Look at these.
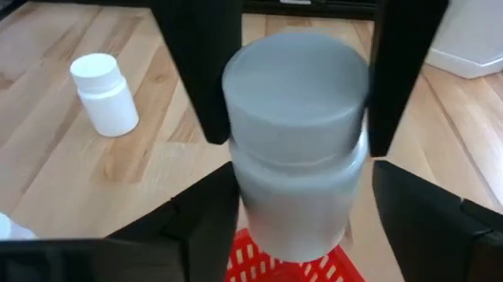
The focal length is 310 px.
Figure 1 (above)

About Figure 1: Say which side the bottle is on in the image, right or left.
left

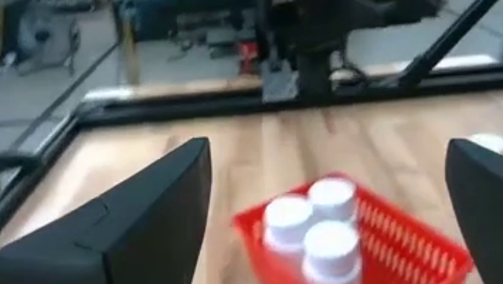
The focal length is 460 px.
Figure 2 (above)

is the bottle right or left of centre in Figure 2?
right

